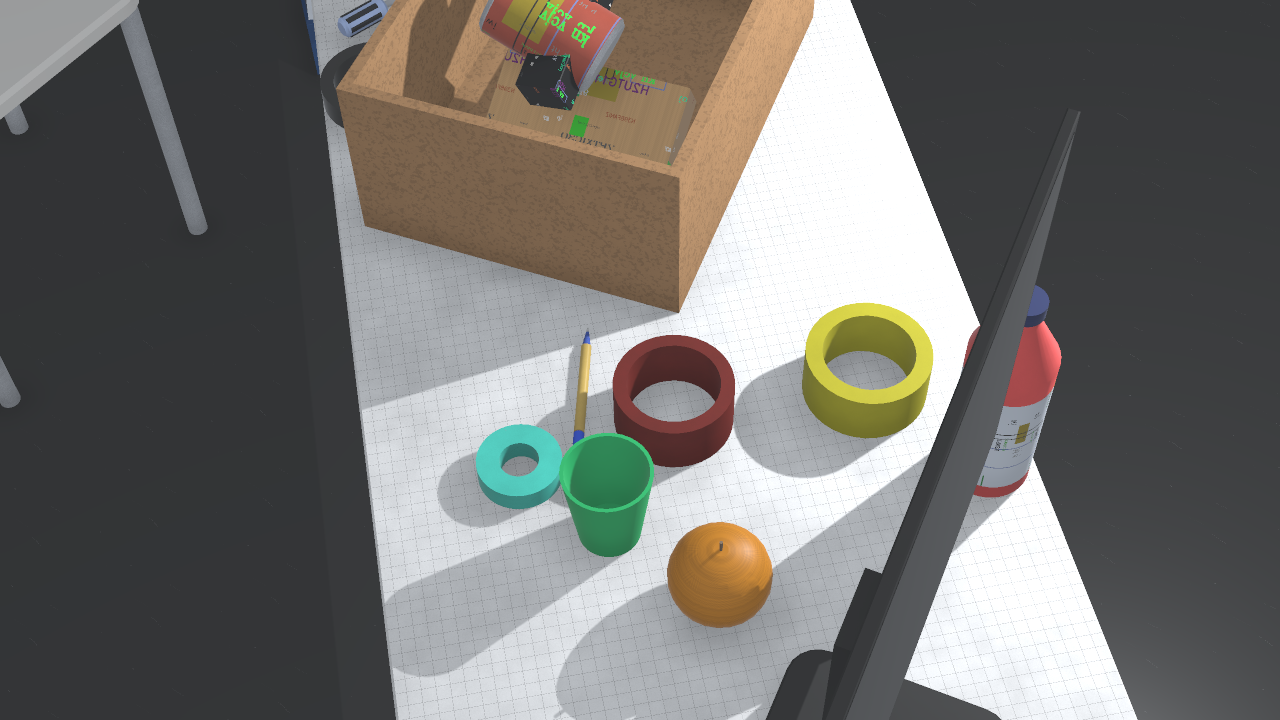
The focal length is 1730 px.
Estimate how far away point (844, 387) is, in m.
1.388
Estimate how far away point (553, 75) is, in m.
1.495
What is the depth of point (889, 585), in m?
0.819
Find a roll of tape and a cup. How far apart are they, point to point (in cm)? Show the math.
Roll of tape: pixel (675, 366), depth: about 143.8 cm
Cup: pixel (607, 485), depth: about 136.1 cm
Offset in the image plane: about 10.8 cm
Depth offset = 143.8 - 136.1 = 7.7 cm
Straight-line distance = sqrt(offset in the image plane^2 + depth offset^2) = sqrt(10.8^2 + 7.7^2) = 13.3 cm
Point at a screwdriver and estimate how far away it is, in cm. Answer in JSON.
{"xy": [363, 17], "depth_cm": 170.5}
